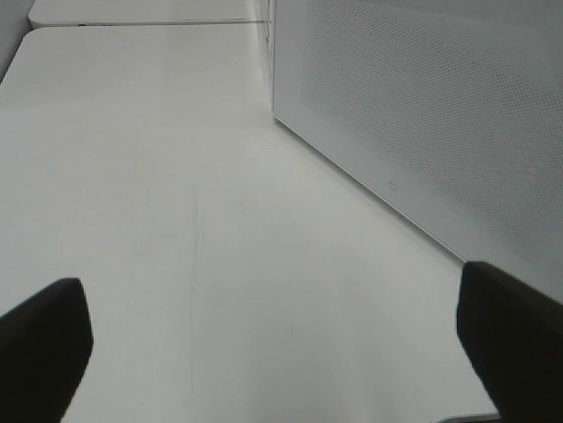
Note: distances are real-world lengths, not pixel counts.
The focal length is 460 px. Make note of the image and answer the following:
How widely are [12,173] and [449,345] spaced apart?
459 millimetres

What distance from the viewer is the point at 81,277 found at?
0.411m

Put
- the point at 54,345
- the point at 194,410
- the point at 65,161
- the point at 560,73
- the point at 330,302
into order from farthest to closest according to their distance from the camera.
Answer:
1. the point at 65,161
2. the point at 330,302
3. the point at 194,410
4. the point at 560,73
5. the point at 54,345

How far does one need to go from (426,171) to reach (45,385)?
357mm

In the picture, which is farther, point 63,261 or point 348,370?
point 63,261

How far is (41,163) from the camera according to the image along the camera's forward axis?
500mm

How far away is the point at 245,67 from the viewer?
62.4 cm

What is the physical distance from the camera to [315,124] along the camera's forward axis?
494 mm

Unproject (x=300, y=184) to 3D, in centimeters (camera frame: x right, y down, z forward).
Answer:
(2.0, -2.8, 48.7)

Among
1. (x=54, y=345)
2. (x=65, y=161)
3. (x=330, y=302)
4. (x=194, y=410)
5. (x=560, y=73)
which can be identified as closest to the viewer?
(x=54, y=345)

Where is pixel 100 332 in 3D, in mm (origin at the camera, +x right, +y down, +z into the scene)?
(-146, 97, 378)

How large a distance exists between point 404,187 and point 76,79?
0.445 m

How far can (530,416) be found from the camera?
0.315ft

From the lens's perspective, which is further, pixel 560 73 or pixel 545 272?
pixel 545 272

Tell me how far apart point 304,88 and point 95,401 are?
1.112 feet

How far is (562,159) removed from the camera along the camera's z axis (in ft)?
0.987

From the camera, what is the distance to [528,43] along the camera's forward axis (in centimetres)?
28.2

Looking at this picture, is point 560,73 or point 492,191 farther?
point 492,191

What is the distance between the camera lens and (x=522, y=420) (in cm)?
9.9

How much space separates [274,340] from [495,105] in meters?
0.242

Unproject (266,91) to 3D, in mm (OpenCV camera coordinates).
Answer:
(-19, -156, 591)

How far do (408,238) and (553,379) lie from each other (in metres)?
0.364

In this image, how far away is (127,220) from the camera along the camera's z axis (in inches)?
17.78
